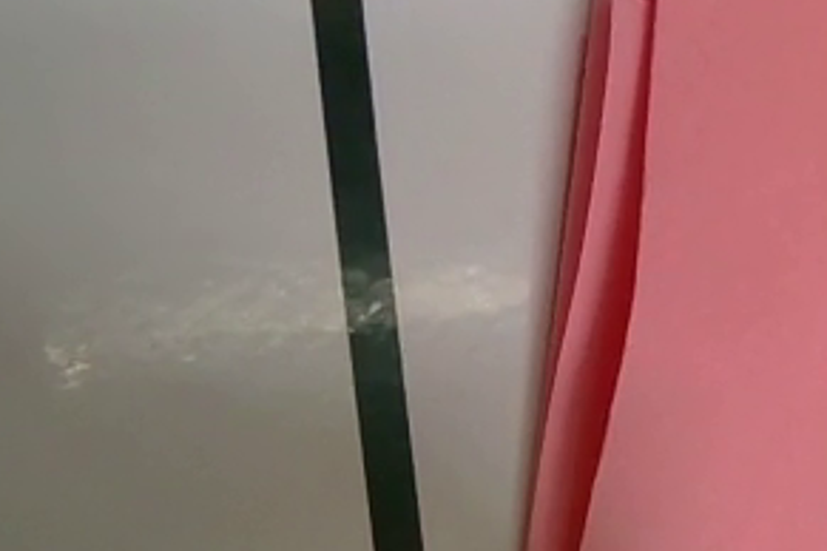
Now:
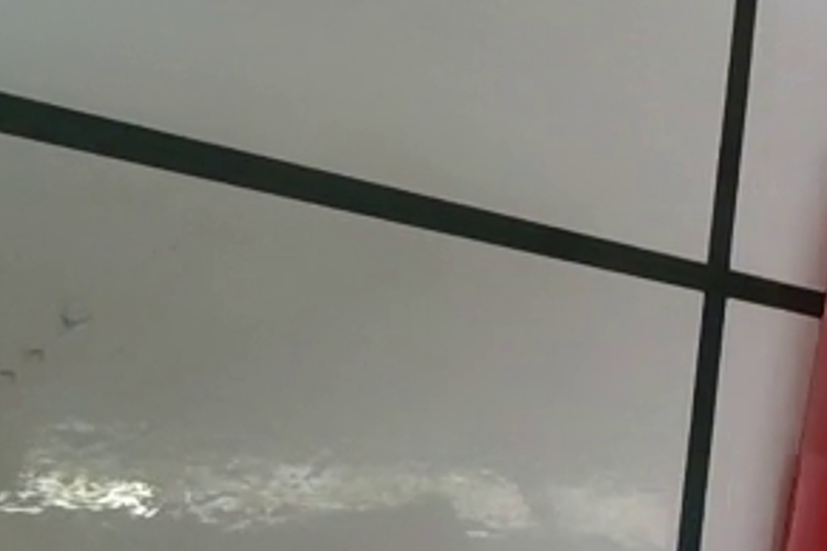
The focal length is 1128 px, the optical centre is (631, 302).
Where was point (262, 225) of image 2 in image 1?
out of view
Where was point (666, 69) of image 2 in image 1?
out of view
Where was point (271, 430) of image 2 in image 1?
out of view
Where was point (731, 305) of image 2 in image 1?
out of view
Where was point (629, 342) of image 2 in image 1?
out of view
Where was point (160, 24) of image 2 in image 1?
out of view
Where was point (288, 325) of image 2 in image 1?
out of view
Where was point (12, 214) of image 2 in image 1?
out of view
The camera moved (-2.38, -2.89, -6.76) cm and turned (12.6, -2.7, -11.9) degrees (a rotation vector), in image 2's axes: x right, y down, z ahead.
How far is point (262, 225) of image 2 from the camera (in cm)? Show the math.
Match in image 1: out of view, so can't triangulate
Depth ~ 12.3 cm
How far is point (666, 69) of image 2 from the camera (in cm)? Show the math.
Match in image 1: out of view, so can't triangulate
Depth ~ 15.4 cm
